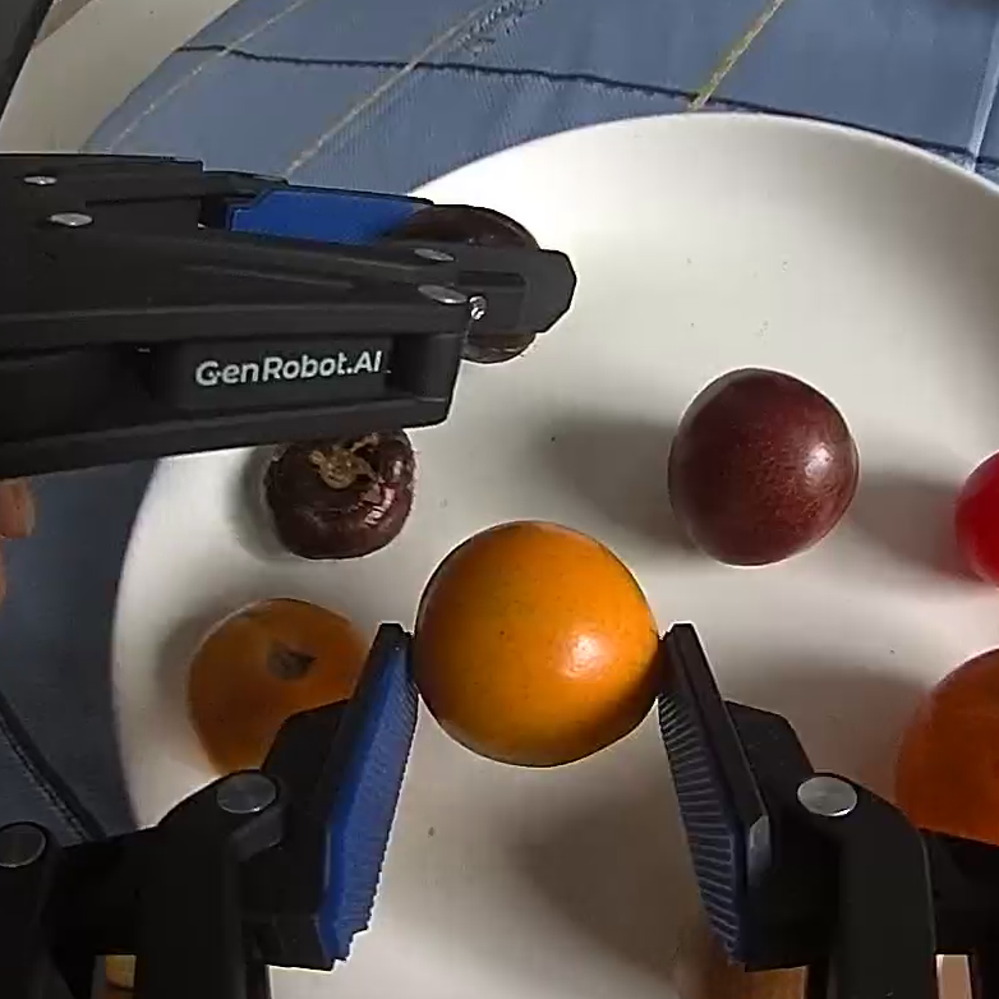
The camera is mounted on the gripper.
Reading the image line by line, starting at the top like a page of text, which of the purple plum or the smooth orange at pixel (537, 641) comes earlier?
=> the purple plum
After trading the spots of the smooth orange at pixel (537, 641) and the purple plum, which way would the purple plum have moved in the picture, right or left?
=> left
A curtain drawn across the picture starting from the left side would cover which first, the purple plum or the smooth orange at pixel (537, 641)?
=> the smooth orange
